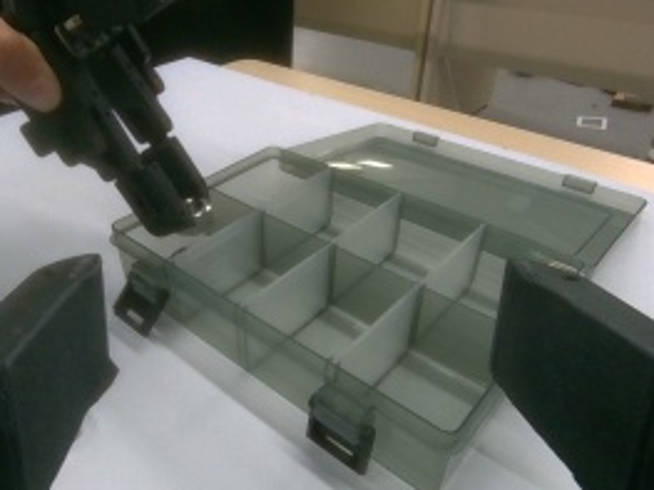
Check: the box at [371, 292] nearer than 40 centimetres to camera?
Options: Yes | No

Yes

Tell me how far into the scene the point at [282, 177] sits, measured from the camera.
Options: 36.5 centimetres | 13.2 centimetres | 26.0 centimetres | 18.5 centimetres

36.5 centimetres

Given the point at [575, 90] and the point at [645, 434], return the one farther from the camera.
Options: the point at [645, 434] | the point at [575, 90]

the point at [575, 90]

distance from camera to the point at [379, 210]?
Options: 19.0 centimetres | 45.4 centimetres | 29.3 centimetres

29.3 centimetres

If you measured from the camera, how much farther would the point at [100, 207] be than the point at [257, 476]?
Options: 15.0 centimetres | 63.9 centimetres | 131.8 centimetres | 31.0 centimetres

15.0 centimetres

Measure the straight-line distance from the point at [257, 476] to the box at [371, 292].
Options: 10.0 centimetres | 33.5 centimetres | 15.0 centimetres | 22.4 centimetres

10.0 centimetres

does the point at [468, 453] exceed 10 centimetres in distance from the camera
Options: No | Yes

Yes

